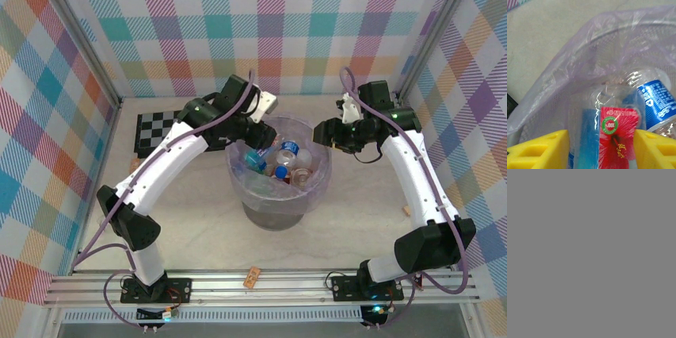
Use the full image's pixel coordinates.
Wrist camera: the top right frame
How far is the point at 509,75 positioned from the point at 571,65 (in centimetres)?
36.2

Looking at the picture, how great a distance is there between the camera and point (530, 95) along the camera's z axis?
0.096 meters

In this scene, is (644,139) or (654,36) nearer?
(644,139)

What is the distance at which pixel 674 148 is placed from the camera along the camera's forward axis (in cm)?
6.6

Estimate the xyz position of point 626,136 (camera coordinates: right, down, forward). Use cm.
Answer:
(2.6, 3.9, 10.1)

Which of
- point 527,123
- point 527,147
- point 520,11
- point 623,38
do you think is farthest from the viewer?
point 520,11

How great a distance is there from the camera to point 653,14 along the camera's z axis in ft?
0.383

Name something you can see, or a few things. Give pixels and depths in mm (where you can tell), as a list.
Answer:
- bag [578,63]: 102 mm
- blue label [659,102]: 132 mm
- clear plastic bottle [616,133]

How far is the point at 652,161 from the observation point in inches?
2.39

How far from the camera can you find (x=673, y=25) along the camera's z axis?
0.413 feet

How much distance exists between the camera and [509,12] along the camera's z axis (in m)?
0.443

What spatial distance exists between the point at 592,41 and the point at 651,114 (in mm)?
88

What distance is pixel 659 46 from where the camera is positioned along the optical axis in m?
0.141

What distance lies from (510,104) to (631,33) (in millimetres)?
325

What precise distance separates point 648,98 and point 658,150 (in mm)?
81

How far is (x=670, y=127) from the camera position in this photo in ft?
0.417

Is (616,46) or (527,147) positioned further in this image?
(616,46)

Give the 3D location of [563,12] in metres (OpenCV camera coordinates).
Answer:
(-0.090, -0.233, 0.451)
